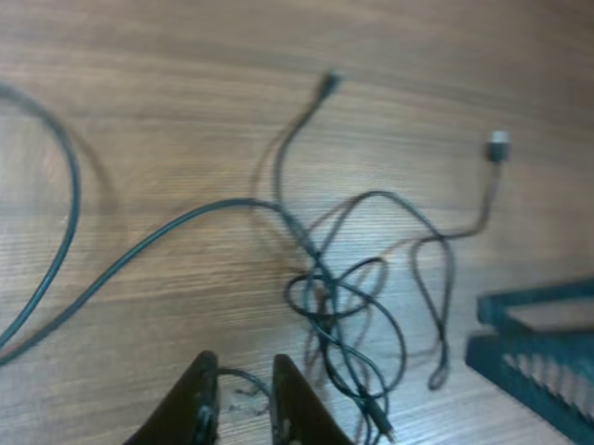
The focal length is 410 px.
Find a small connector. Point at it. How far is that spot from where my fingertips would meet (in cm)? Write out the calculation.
Where the fingertips would meet: pixel (245, 373), depth ≈ 9.5 cm
Small connector: pixel (499, 137), depth ≈ 39.5 cm
Forward = object depth - fingertip depth = 39.5 - 9.5 = 30.0 cm
Right of the fingertips ≈ 24.4 cm
Down from the fingertips ≈ -12.3 cm
Distance = √(forward² + right² + down²) = √(30.0² + 24.4² + (-12.3)²) = 40.6 cm
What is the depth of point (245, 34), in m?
0.286
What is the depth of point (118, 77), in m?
0.250
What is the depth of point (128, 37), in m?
0.253
